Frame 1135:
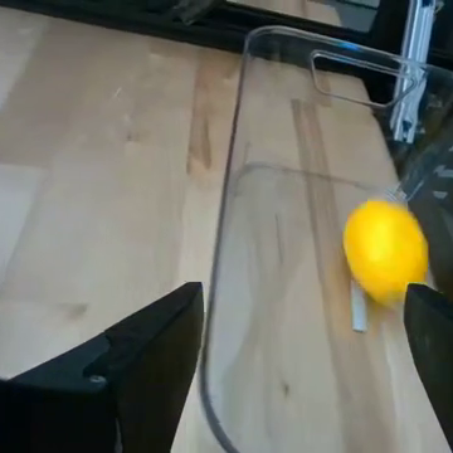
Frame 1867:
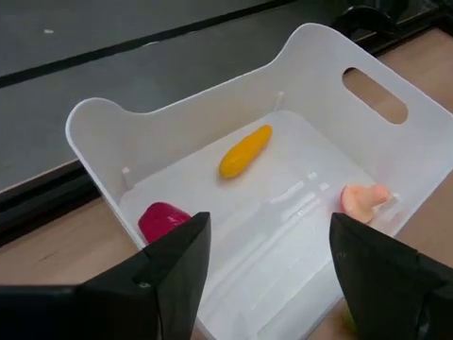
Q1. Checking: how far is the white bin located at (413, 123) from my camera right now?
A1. 21.1 cm.

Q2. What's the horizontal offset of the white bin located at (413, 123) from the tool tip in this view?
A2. Right: 10.6 cm.

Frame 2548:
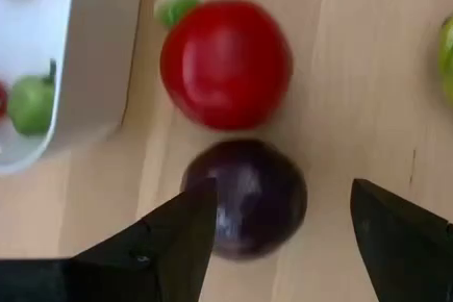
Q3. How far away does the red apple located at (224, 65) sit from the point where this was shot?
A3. 15.4 cm.

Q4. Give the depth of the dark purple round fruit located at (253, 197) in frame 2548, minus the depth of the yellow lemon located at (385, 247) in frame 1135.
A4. -9.0 cm.

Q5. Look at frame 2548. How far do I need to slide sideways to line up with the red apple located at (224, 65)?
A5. Left: 2.5 cm.

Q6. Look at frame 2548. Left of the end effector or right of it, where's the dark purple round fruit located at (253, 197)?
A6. Left.

